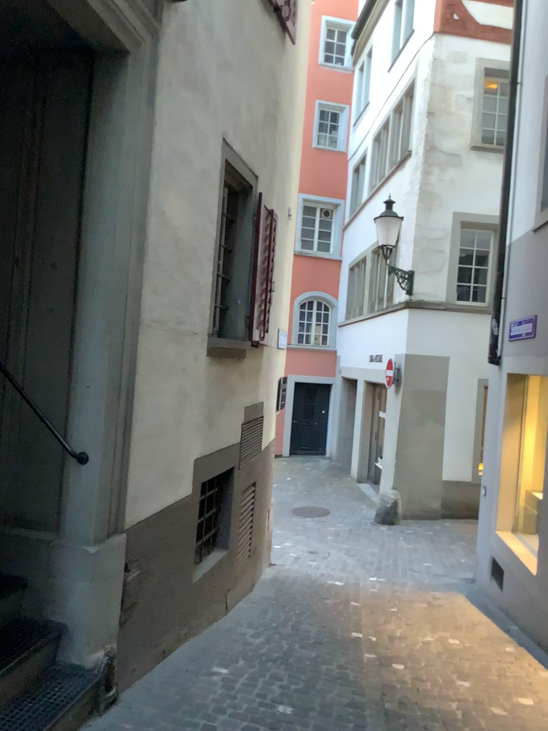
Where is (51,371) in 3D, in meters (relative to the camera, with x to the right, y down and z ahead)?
(-1.11, 0.07, 3.04)

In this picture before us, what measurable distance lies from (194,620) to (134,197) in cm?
295

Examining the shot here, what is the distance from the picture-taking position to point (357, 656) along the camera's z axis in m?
4.32

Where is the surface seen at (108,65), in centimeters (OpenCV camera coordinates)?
(-80, -142, 295)

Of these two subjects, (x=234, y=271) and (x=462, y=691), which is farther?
(x=234, y=271)

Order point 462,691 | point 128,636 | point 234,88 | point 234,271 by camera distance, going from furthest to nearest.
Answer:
point 234,271
point 234,88
point 462,691
point 128,636

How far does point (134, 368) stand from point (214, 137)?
1.81 meters

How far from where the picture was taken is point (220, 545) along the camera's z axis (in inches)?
188

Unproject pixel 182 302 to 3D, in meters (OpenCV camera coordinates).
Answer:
(-0.54, -0.33, 3.61)

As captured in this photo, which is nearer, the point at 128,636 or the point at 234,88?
the point at 128,636

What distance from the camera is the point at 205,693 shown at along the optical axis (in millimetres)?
3338

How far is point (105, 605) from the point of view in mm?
2949

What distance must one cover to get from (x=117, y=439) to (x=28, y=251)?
1.06 m

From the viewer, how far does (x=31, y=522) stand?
3.05 meters

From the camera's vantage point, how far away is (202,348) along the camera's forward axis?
403 centimetres

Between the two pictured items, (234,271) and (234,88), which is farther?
(234,271)

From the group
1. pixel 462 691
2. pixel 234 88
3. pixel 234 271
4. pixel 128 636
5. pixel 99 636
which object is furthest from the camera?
pixel 234 271

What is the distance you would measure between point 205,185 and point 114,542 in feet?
7.32

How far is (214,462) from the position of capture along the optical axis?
4539 millimetres

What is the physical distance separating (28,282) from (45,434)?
772 mm

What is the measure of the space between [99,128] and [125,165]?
22cm

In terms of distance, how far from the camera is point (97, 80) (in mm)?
2961

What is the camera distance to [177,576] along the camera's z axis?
361 cm
